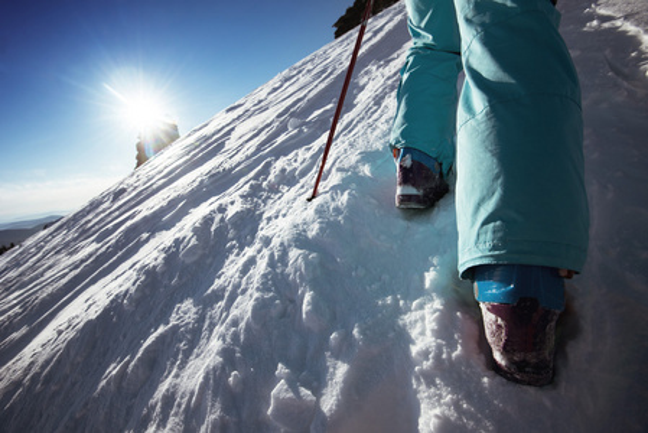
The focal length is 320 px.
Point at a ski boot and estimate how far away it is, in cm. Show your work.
Pixel: (521, 319)
Edges: (514, 264), (531, 384)
Apparent size = √((531 − 514)² + (384 − 264)²) = 121 px
True size ≈ 16.0 cm
Depth = focal length × true size / apparent size = 320 × 16.0 / 121 = 42.3 cm
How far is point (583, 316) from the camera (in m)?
0.480
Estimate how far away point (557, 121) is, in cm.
41.1
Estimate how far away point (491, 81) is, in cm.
44.7
